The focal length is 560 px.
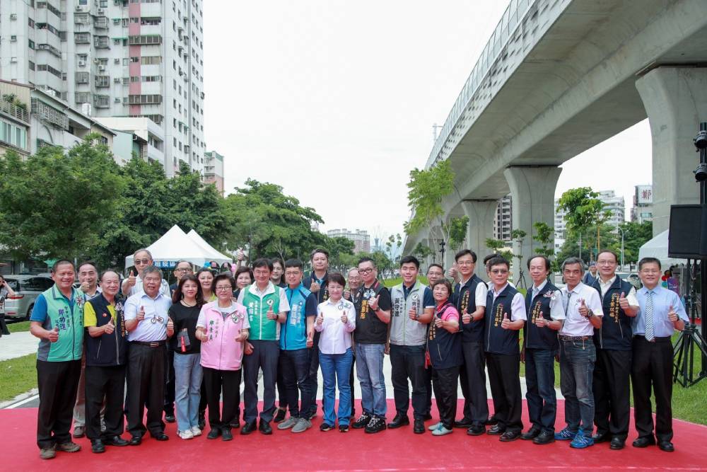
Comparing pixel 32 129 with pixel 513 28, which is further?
pixel 32 129

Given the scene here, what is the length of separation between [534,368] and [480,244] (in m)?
36.1

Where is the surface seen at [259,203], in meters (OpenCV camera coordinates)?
(-7.68, -2.67, 46.12)

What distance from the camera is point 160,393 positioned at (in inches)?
222

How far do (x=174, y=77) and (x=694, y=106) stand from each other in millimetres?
54346

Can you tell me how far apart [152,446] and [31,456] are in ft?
3.47

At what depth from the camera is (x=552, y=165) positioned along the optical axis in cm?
2664

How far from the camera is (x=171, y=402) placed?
21.0 feet

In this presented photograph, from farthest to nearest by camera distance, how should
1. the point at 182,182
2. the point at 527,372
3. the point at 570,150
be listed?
the point at 182,182, the point at 570,150, the point at 527,372

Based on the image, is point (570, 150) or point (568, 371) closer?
point (568, 371)

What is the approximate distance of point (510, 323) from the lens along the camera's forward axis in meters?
5.50

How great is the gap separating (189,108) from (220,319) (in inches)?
2464

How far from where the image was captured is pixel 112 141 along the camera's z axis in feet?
145

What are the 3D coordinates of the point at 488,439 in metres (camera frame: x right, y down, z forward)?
(1.35, 2.03, 5.60)

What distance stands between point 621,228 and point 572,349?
252 feet

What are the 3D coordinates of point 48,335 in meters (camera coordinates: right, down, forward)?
(-2.75, 0.89, 5.08)

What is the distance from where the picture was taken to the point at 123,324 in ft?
18.0

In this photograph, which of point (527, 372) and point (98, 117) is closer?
point (527, 372)

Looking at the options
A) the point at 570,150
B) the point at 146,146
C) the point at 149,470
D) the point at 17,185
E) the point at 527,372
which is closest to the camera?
the point at 149,470

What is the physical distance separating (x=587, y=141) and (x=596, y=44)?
7.55m

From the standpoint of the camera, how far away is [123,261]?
26.9m

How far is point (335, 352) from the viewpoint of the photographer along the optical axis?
19.5 ft

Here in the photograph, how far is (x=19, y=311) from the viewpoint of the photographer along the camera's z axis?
17094mm
